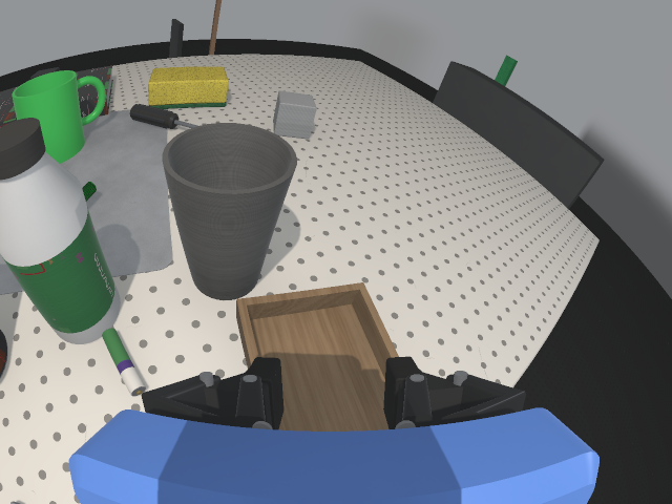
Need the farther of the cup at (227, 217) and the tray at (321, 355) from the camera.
tray
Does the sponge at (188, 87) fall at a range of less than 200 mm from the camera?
no
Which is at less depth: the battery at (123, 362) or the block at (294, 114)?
battery
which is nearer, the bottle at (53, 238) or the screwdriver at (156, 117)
bottle
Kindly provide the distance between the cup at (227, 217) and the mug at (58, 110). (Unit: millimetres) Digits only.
266
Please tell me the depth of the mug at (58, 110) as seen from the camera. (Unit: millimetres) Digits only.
215
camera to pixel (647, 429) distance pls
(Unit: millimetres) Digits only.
1089
